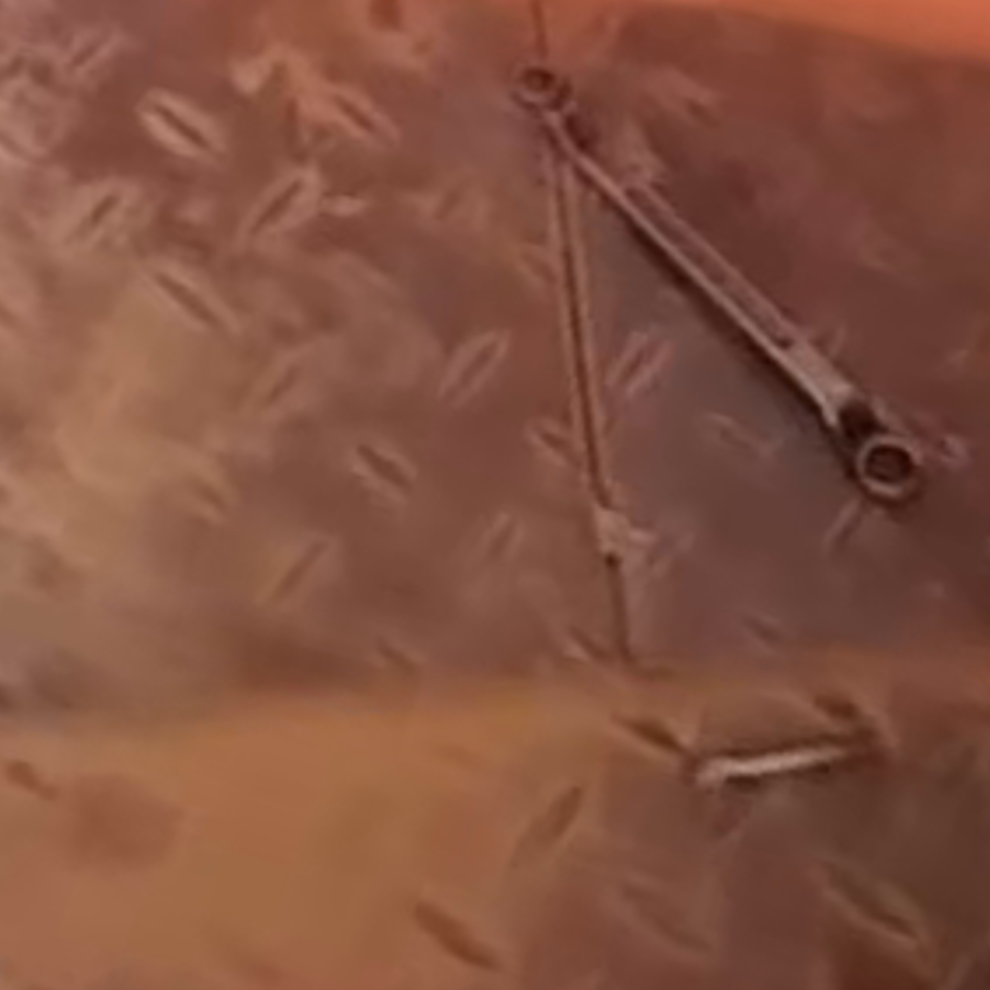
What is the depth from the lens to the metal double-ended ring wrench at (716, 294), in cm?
58.4
